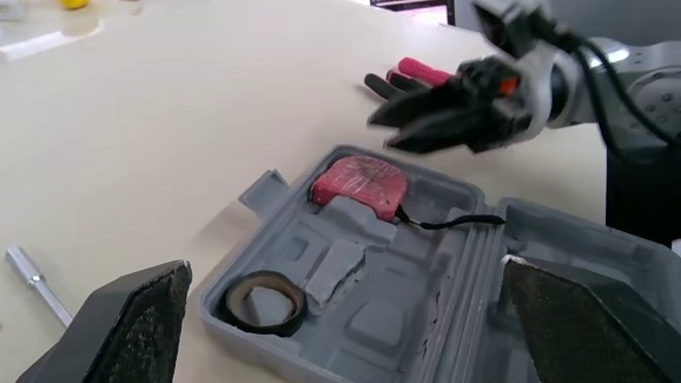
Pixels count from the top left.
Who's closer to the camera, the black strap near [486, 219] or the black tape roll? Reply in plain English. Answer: Of the black strap near [486, 219] and the black tape roll, the lower depth value goes to the black tape roll.
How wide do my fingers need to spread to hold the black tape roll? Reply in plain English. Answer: Width-wise, the black tape roll comes in at 1.6 inches.
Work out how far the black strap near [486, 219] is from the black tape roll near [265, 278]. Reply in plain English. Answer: In the real scene, the black strap near [486, 219] and the black tape roll near [265, 278] are separated by 5.7 inches, point to point.
